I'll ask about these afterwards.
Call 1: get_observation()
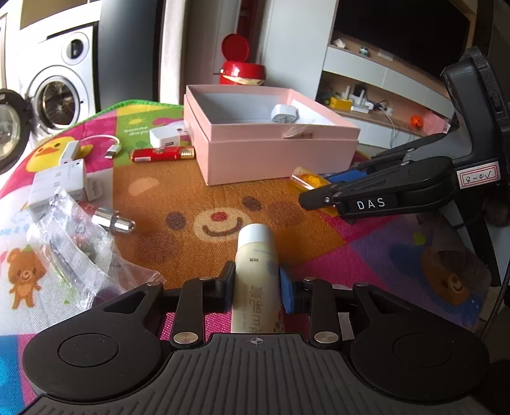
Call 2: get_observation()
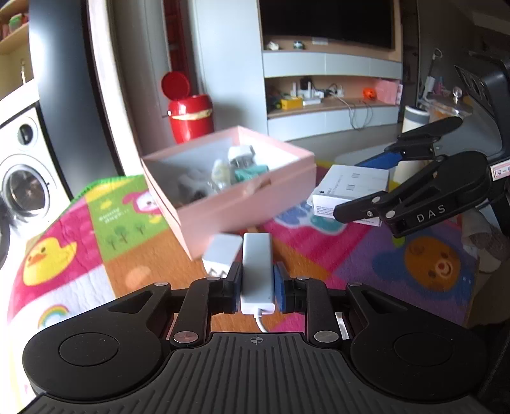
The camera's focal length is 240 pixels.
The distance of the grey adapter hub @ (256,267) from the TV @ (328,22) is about 223cm.
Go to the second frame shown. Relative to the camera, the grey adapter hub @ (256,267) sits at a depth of 14cm.
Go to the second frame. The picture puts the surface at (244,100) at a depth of 161cm.
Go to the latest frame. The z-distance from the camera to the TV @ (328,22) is 151cm.
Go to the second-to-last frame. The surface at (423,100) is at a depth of 169cm.
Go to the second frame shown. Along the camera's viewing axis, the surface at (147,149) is 133cm out.
